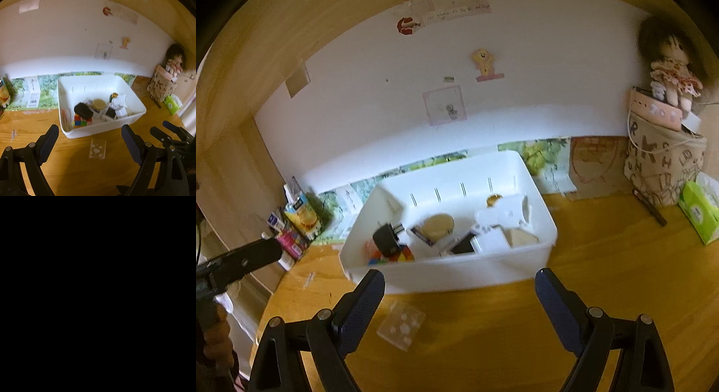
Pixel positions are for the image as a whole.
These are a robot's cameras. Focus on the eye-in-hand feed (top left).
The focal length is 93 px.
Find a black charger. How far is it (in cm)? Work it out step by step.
Position in the image: (83, 111)
Edges: (75, 105), (92, 116)
Size in the image = √((92 − 75)² + (116 − 105)²) = 20 px
Actual size ≈ 6.3 cm
Distance from the camera = focal length × actual size ÷ size in the image = 93 × 6.3 ÷ 20 = 29.3 cm
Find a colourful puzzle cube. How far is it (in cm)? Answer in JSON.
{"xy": [83, 123], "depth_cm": 27.7}
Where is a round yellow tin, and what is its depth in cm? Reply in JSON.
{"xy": [99, 104], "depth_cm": 35.3}
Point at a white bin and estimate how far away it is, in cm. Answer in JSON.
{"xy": [137, 116], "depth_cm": 30.5}
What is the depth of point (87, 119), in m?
0.284
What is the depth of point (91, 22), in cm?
25.1
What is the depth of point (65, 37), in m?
0.276
